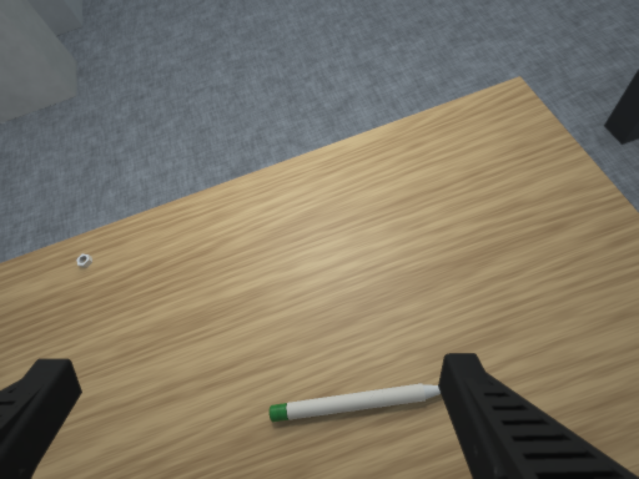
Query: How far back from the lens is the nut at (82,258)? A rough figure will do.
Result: 0.45 m
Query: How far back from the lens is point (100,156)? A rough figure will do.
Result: 1.55 m
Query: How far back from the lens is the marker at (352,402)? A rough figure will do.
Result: 0.32 m
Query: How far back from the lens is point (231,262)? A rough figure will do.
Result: 0.42 m
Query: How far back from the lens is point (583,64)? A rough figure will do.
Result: 1.37 m
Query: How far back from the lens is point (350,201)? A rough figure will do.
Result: 0.43 m
